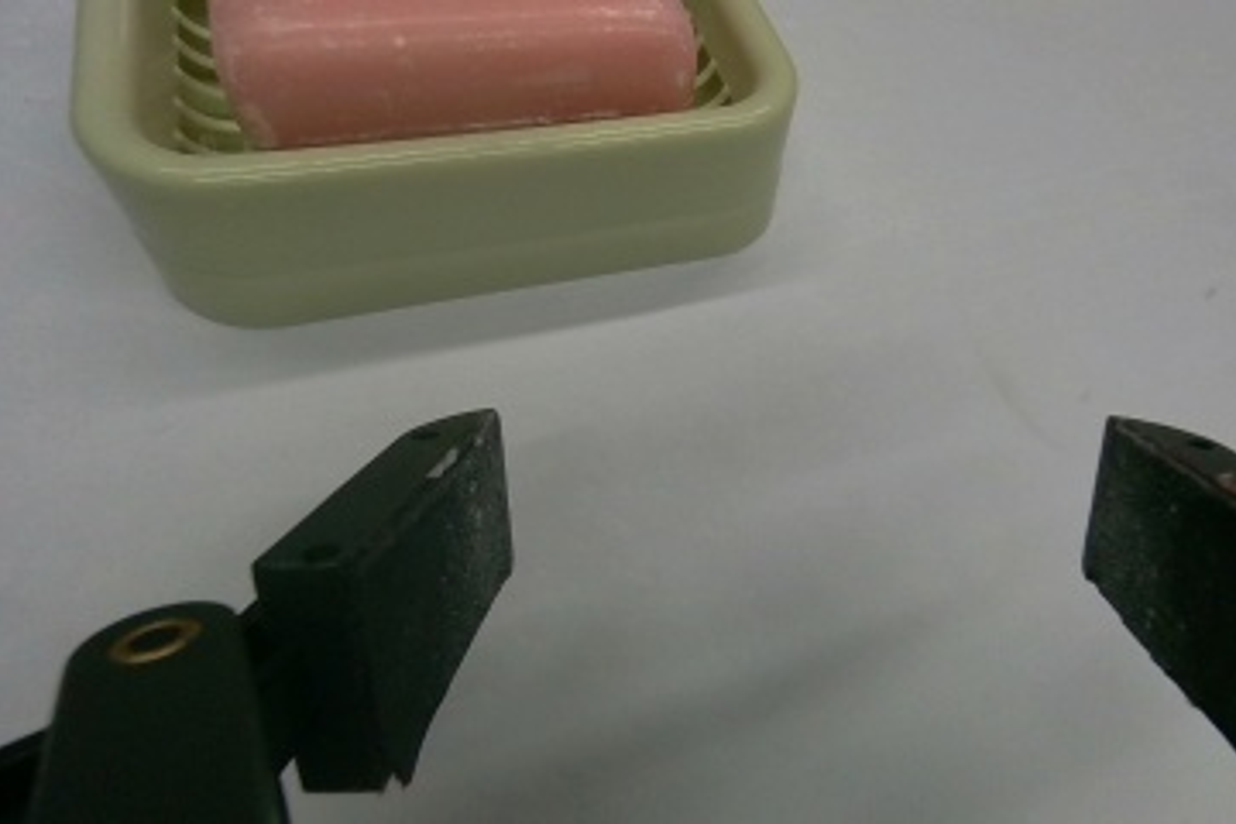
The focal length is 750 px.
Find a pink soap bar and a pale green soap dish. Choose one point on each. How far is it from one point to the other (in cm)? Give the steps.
Pink soap bar: pixel (341, 70), depth: about 11.4 cm
Pale green soap dish: pixel (296, 235), depth: about 12.2 cm
Gap in the image plane: about 2.6 cm
Depth gap = 12.2 - 11.4 = 0.8 cm
Total distance = sqrt(gap in the image plane^2 + depth gap^2) = sqrt(2.6^2 + 0.8^2) = 2.7 cm
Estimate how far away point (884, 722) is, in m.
0.119
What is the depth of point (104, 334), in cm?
13.0
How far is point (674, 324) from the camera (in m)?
0.151
